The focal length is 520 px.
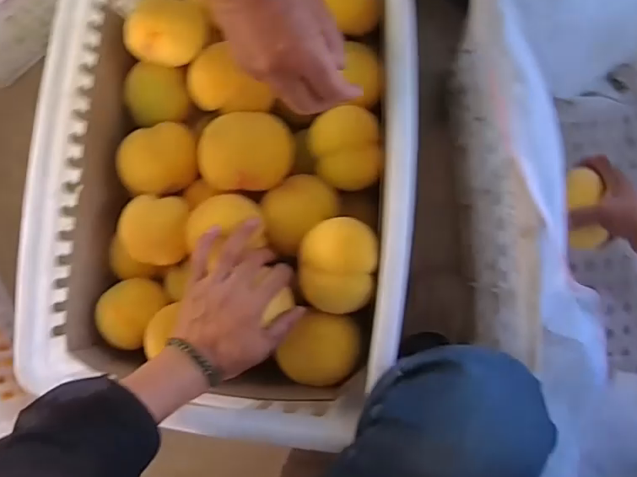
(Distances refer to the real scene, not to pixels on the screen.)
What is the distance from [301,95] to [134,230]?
23.6cm

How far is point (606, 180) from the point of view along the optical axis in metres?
0.50

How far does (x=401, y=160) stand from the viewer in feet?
1.32

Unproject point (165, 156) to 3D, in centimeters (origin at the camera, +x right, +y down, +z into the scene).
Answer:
(-15.8, -8.5, 51.6)

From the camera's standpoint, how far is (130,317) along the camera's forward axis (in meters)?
0.52

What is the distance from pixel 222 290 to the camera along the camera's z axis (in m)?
0.43

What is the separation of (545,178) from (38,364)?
19.21 inches

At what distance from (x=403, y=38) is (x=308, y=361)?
30.1 cm

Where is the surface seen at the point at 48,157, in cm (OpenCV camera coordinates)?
(-25.9, -7.5, 44.7)

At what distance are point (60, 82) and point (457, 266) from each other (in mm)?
533

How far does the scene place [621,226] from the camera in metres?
0.45

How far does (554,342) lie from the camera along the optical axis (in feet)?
1.22

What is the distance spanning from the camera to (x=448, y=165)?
0.69m

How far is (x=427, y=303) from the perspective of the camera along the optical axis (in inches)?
26.58

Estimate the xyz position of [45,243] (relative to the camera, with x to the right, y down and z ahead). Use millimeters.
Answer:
(-262, 11, 453)

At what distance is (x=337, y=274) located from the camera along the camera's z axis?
0.47 metres
